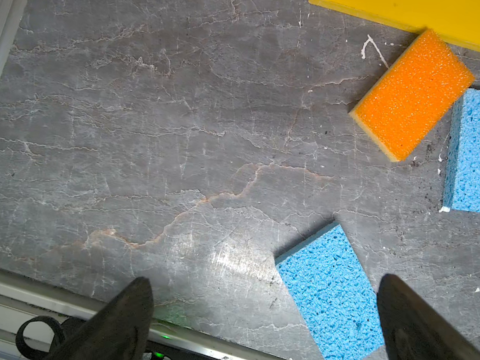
Which is nearer the gripper, the orange scrub-topped sponge @ (425, 81) or the stray light blue sponge @ (319, 268)?
The stray light blue sponge is nearer.

